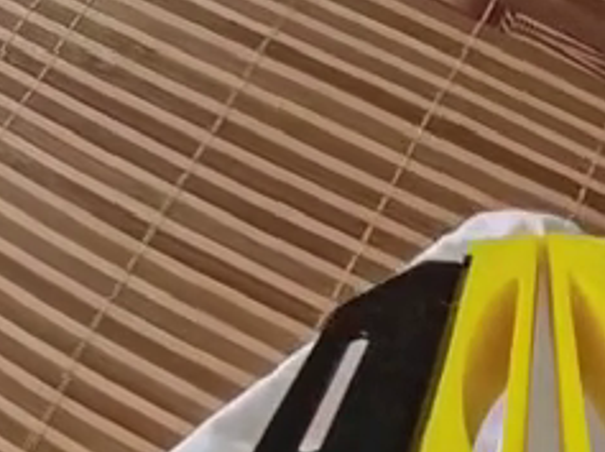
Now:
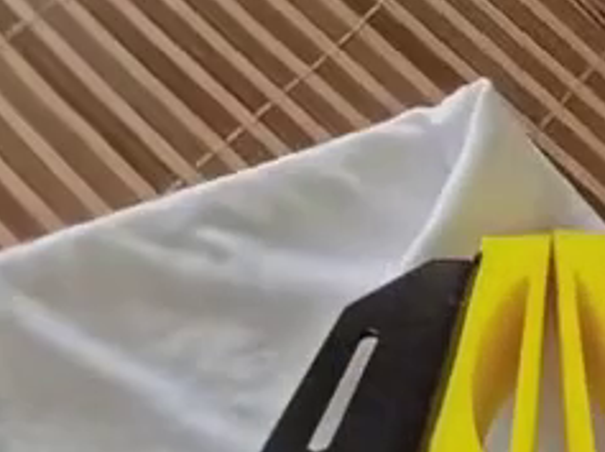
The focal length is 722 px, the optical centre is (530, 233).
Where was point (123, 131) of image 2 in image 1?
[264, 287]
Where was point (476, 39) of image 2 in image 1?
[515, 120]
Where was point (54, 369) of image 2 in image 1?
out of view
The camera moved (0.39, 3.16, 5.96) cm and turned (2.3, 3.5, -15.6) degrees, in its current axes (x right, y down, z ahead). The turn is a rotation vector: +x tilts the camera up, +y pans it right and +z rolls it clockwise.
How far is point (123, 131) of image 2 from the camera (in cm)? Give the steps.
In image 1: (264, 287)
Lens distortion: too large to triangulate
Depth ≈ 19.8 cm
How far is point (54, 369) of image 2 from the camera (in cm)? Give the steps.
In image 1: out of view, so can't triangulate
Depth ≈ 16.9 cm
